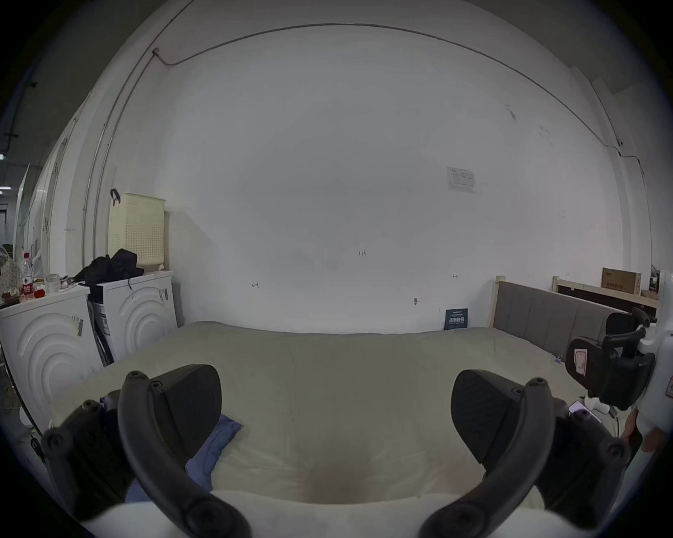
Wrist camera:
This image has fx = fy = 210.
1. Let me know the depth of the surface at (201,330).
About 101.6 cm.
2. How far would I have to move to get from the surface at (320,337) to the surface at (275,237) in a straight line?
62.5 cm or so.
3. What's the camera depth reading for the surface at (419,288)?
Its depth is about 118.3 cm.
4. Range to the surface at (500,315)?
Maybe 102.4 cm.
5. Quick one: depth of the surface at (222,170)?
Approximately 114.3 cm.
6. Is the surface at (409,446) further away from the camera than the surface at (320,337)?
nope
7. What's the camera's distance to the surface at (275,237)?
Close to 117.2 cm.
